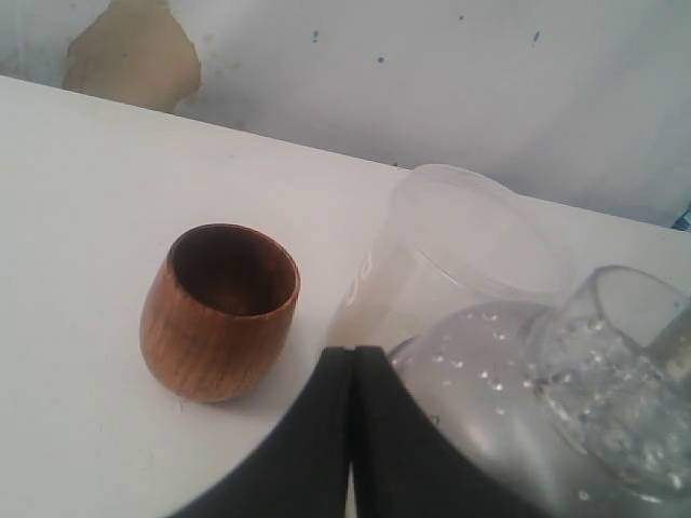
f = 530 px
**Question:** I'm curious how wide the wooden cup is. Measure in m. Leave out the unit.
**Answer:** 0.069

